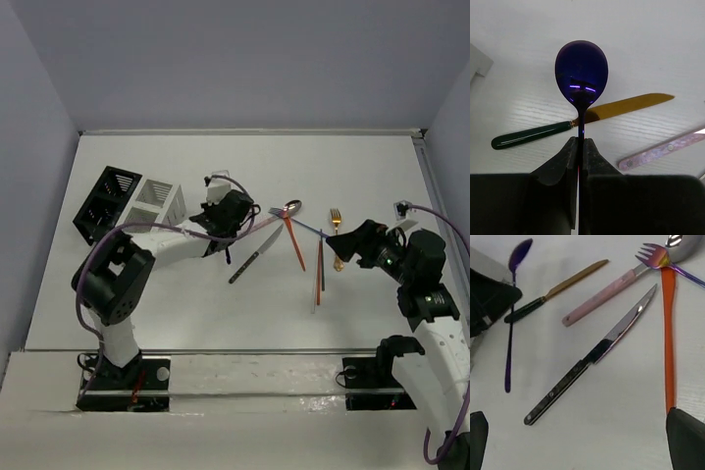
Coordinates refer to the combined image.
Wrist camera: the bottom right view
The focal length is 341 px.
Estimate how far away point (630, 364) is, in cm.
35.8
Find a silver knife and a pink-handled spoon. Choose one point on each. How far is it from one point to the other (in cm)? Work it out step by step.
Silver knife: at (590, 356), depth ≈ 39.2 cm
Pink-handled spoon: at (600, 302), depth ≈ 40.4 cm
Gap across the image ≈ 6.6 cm
Depth gap = 40.4 − 39.2 = 1.2 cm
Total distance = √(gap across the image² + depth gap²) = √(6.6² + 1.2²) = 6.7 cm
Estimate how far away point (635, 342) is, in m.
0.361
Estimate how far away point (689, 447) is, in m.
0.116
